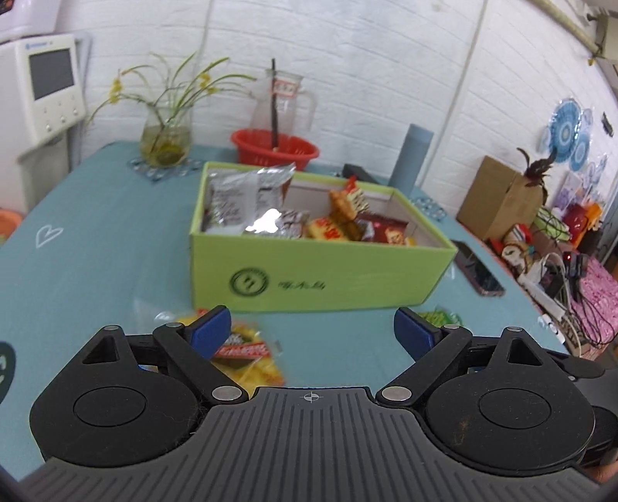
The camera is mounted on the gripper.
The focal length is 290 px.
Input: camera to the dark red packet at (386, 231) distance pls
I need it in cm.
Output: Around 31.7 centimeters
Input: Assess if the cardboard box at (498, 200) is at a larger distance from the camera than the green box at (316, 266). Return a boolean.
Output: True
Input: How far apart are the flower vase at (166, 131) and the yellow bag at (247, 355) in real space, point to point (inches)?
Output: Around 18.2 inches
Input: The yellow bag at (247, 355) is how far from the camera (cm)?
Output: Around 20.3 centimeters
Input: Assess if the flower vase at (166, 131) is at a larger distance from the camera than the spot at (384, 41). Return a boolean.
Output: False
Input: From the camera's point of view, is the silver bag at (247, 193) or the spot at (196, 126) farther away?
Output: The spot at (196, 126)
